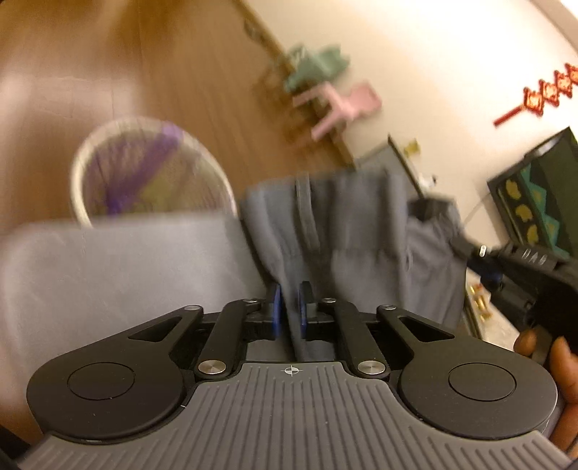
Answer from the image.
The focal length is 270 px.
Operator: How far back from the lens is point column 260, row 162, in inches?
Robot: 45.1 inches.
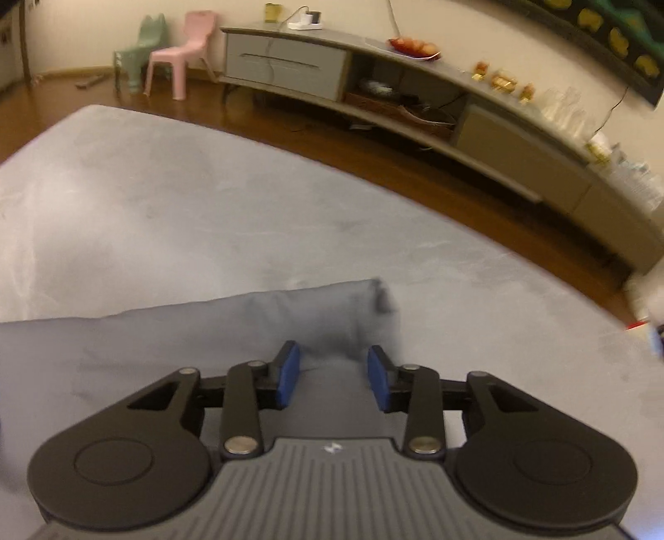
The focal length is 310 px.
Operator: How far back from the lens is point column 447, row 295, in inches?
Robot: 11.2 inches.
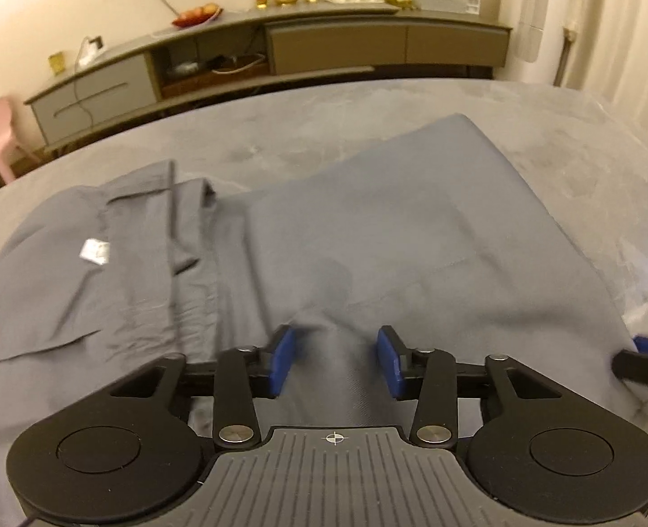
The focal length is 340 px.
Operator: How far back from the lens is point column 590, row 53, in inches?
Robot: 45.3 inches.
